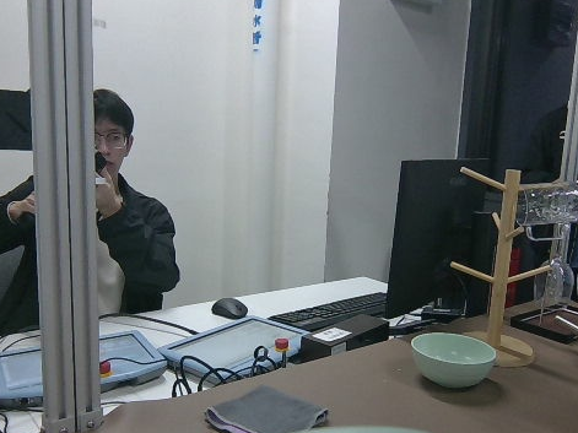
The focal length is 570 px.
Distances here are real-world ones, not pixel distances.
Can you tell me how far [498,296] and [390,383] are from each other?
0.937ft

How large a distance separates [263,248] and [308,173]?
0.477m

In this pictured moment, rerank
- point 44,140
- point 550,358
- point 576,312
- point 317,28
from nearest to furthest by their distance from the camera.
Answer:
point 44,140 → point 550,358 → point 576,312 → point 317,28

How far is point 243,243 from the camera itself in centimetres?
292.6

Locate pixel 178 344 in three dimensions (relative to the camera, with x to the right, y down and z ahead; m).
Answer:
(-0.238, 0.276, 1.229)

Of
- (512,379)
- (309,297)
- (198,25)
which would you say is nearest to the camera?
(512,379)

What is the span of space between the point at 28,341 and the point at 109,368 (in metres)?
0.313

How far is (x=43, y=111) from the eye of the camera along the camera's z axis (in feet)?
2.130

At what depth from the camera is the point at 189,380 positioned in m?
1.093

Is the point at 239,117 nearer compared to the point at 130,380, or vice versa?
the point at 130,380

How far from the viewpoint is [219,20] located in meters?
2.826

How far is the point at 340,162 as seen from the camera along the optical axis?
8.584ft

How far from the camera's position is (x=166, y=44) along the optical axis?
2.689 meters

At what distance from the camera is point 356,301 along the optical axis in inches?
63.50

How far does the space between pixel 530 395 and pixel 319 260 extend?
5.946ft

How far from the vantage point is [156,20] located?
2645mm

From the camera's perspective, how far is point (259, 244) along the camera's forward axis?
2872mm

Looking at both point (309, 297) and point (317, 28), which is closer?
point (309, 297)

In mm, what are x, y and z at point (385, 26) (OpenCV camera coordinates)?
(447, -873, 2666)

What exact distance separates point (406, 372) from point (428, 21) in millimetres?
2321

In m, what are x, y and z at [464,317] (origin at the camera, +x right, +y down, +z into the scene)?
(0.420, 0.241, 1.338)

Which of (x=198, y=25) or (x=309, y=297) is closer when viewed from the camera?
(x=309, y=297)

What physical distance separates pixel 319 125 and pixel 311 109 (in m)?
0.090
